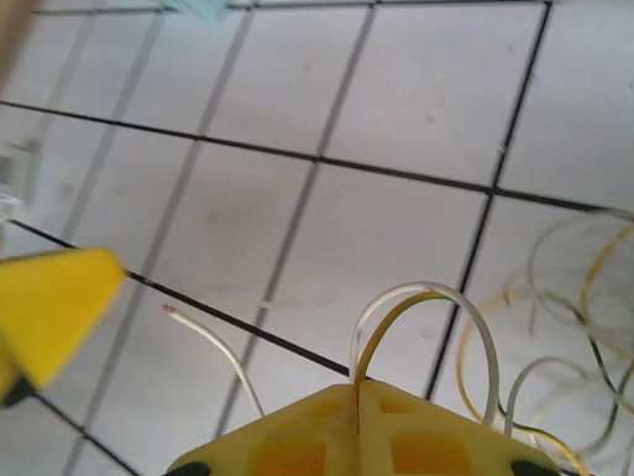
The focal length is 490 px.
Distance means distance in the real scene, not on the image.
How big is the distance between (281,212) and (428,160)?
0.09 m

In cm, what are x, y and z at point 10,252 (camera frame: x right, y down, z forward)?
(-25.2, 1.2, 41.4)

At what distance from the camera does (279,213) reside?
0.28 meters

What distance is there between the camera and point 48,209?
40.1 centimetres

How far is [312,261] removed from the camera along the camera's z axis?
0.26 metres

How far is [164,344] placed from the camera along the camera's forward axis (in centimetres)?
29.7

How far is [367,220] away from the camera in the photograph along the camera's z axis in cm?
24.7

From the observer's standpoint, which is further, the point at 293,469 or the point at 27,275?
the point at 27,275

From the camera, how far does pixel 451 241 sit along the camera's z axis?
0.22 m

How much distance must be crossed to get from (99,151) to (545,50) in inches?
12.70

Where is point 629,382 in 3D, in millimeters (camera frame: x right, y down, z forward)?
(115, 53, 172)

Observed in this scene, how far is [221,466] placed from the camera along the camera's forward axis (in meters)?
0.06

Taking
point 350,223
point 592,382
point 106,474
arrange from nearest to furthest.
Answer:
point 592,382 → point 350,223 → point 106,474

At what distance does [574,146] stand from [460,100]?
0.196 ft

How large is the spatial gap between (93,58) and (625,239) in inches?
16.90

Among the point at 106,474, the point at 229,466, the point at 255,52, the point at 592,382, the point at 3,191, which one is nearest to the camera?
the point at 229,466

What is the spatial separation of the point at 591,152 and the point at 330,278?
0.437 feet

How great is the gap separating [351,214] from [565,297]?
109mm

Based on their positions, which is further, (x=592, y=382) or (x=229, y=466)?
(x=592, y=382)

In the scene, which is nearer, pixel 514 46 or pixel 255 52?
pixel 514 46

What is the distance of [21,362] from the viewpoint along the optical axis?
0.20 meters

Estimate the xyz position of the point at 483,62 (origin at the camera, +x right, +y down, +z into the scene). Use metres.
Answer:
(0.083, -0.087, 0.236)

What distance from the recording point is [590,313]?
0.18m
